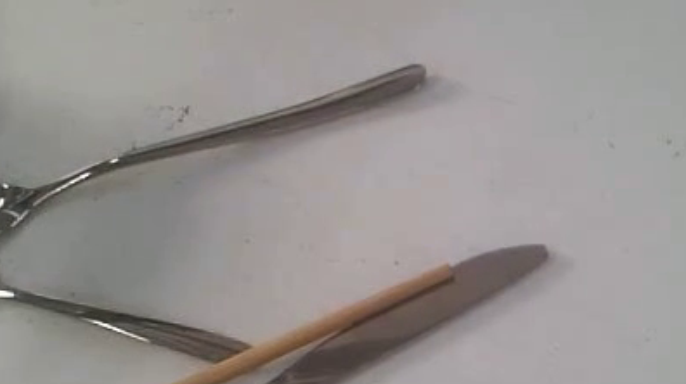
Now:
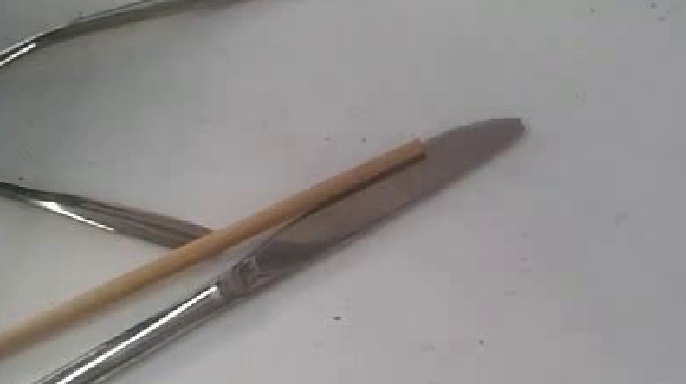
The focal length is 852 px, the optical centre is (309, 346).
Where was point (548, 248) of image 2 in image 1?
[574, 368]
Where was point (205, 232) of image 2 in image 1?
[245, 347]
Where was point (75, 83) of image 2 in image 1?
[126, 208]
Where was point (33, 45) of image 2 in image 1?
[89, 173]
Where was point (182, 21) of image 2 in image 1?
[227, 153]
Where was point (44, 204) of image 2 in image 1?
[93, 320]
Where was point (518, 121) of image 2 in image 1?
[543, 248]
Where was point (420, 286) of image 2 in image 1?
out of view
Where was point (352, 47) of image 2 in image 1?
[385, 177]
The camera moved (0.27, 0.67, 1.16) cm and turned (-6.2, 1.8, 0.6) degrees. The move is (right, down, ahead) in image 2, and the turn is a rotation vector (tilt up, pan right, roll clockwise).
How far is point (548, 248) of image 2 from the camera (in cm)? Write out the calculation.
In image 1: (574, 368)
Lens distortion: small
With the camera's turn undone = (574, 368) rotated by (6.2, -1.8, -0.6) degrees = (545, 273)
Parallax in y = 273 - 248 = 25 px
Pixels from centre = 273 - 346 = -73 px
Depth = (focal length * move down - pixels from centre * move ahead) / parallax = (852 * 0.67 - (-73) * 1.16) / 25 = (570.84 - (-84.68)) / 25 = 655.52 / 25 = 26.2 cm
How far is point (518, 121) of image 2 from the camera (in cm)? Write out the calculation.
In image 1: (543, 248)
Lens distortion: small
With the camera's turn undone = (543, 248) rotated by (6.2, -1.8, -0.6) degrees = (517, 152)
Parallax in y = 152 - 121 = 31 px
Pixels from centre = 152 - 346 = -194 px
Depth = (focal length * move down - pixels from centre * move ahead) / parallax = (852 * 0.67 - (-194) * 1.16) / 31 = (570.84 - (-225.04)) / 31 = 795.88 / 31 = 25.7 cm
